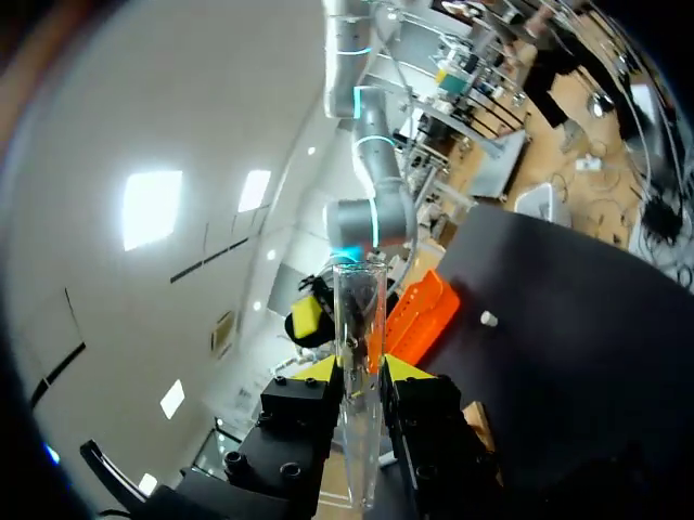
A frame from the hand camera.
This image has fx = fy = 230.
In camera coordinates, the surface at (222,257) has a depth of 286.8 cm.
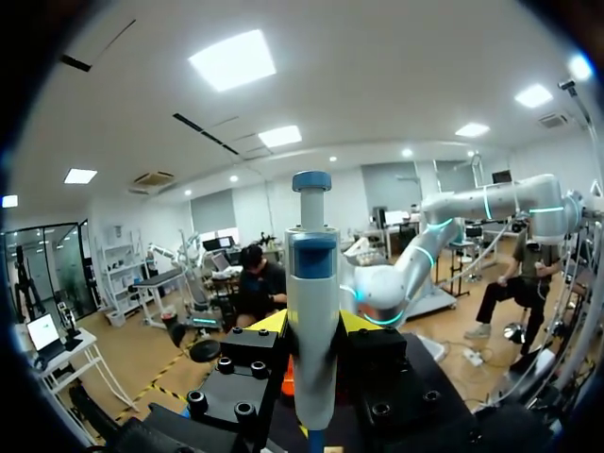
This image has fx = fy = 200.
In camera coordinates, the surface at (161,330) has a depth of 217.2 cm.
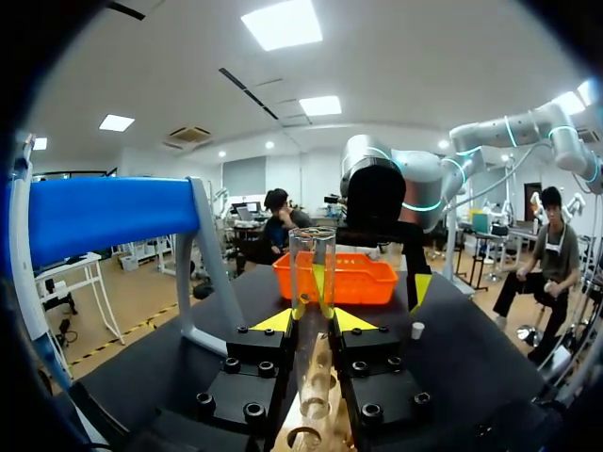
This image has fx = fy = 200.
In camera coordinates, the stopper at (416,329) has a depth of 28.6 cm.
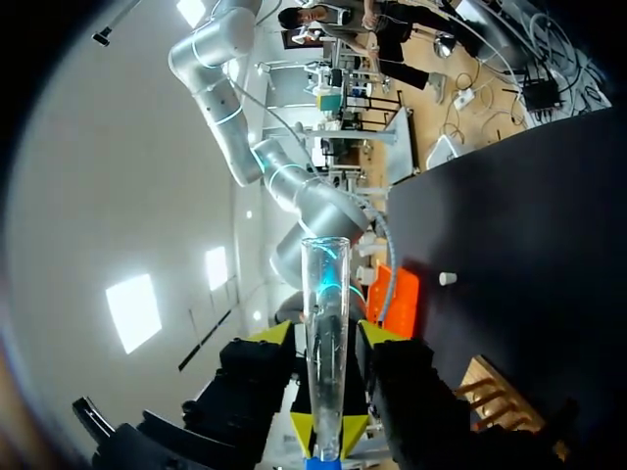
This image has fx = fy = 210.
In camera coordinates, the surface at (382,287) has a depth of 56.6 cm.
